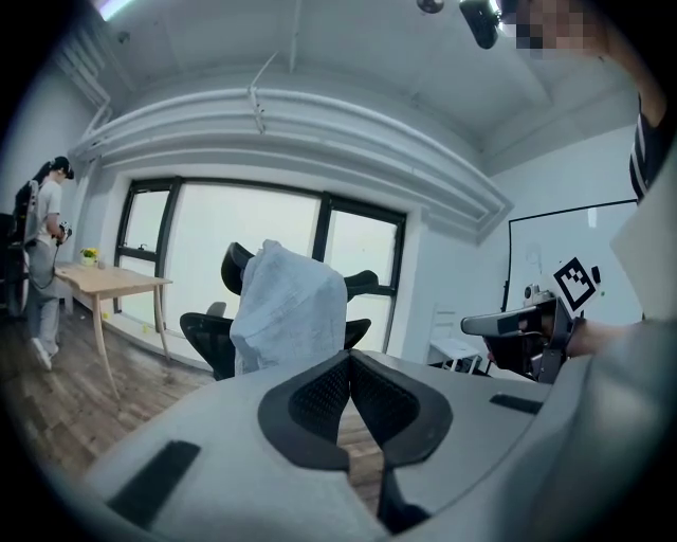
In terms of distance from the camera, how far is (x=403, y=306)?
149.5 cm

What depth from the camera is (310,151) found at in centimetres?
116.2

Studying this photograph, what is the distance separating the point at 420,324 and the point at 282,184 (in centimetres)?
191.7

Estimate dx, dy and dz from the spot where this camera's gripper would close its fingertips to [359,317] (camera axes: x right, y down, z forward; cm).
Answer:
(16.2, 43.6, 153.4)

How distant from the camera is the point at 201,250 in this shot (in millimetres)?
1258

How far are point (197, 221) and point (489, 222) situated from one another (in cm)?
324.3

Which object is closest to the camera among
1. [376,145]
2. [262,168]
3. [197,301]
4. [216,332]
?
[216,332]

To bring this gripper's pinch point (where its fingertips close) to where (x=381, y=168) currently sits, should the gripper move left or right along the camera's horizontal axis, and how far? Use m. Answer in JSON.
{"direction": "right", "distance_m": 0.342}

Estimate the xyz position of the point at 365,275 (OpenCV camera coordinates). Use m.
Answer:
(0.053, 0.012, 0.374)

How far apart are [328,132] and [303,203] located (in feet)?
2.33

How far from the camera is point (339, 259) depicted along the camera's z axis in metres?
1.58

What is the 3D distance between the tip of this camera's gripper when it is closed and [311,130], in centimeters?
133.7

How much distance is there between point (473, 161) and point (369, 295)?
2.28m

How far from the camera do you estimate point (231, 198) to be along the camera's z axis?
131.4 cm

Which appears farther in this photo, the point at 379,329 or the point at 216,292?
the point at 379,329

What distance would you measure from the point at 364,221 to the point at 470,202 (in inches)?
49.78

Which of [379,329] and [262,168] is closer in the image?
[262,168]

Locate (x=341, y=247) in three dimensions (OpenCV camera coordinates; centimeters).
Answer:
(-1.8, -23.7, 158.4)

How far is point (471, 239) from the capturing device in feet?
5.37

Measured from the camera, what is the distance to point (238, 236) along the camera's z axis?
134.9 cm

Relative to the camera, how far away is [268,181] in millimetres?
1316

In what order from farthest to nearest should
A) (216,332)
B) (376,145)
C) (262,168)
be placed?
(262,168)
(376,145)
(216,332)

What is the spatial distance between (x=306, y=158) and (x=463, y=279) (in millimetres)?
2065

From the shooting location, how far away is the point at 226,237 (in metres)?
1.32

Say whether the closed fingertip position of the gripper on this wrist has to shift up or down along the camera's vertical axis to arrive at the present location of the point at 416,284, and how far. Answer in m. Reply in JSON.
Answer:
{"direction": "down", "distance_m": 0.072}

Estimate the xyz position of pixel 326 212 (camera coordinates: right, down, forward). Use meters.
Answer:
(-0.159, -0.559, 1.464)

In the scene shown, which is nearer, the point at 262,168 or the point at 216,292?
the point at 262,168
